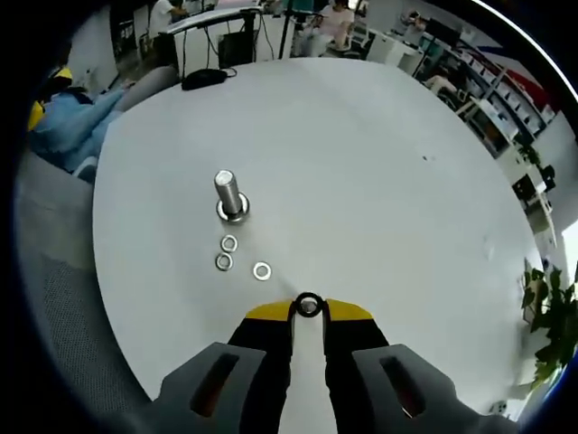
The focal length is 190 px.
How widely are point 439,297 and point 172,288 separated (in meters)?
0.33

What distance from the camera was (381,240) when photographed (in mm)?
220

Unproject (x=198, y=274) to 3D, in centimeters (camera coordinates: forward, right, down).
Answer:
(16.9, -10.7, 5.9)

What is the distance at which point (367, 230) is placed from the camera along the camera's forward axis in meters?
0.22

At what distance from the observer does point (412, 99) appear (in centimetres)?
46.1

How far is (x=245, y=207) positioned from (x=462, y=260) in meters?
0.34

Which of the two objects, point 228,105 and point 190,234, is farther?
point 228,105

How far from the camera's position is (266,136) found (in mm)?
263

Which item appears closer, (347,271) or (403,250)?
(347,271)

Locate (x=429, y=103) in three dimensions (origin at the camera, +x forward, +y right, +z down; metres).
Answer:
(0.499, 0.469, -0.420)

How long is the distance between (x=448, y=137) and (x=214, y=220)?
60.6cm

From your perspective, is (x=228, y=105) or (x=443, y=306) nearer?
(x=443, y=306)

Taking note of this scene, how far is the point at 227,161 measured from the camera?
0.23 metres

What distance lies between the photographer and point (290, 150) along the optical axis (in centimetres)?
25.7

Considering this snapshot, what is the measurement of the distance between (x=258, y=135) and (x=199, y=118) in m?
0.12

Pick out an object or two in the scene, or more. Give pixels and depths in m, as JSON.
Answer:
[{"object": "steel threaded stud", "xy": [228, 193], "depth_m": 0.154}, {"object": "white table", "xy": [379, 172], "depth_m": 0.269}]

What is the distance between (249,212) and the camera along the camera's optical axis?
20.8cm

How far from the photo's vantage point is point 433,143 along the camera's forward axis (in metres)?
0.36
